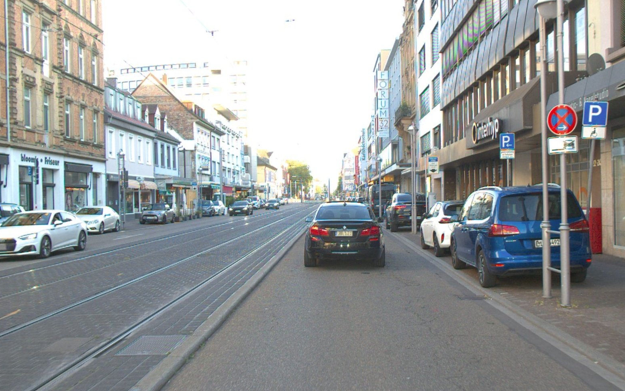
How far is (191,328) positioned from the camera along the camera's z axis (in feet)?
24.9

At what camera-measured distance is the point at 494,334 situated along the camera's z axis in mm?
7523

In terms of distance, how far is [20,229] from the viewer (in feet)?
64.6

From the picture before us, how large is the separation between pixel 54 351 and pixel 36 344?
0.50 meters

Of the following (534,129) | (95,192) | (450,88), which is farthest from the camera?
(95,192)

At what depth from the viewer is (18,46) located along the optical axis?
34075mm

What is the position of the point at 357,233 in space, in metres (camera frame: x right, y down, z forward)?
(0.96, 0.77, 13.91)

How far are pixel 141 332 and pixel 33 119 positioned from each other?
31633mm

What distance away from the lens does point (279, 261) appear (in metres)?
15.8

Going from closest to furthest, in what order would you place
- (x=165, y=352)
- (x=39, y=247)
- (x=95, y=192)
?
(x=165, y=352)
(x=39, y=247)
(x=95, y=192)

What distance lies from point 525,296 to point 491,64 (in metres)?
18.5

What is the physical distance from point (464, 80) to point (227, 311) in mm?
26448

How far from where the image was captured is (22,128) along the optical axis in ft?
113

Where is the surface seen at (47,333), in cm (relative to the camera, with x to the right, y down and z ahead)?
(-304, 151, 760)

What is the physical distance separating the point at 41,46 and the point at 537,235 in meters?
33.1

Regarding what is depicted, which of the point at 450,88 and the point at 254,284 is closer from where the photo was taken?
the point at 254,284

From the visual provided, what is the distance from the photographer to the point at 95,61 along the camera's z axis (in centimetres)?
4583

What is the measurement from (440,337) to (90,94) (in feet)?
135

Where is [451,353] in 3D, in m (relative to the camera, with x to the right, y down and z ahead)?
(1.43, 1.54, 6.58)

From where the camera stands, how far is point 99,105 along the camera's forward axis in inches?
1811

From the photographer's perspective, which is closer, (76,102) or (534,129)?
(534,129)

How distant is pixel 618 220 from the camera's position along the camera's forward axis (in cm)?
1540

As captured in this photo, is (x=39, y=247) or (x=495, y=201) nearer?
(x=495, y=201)
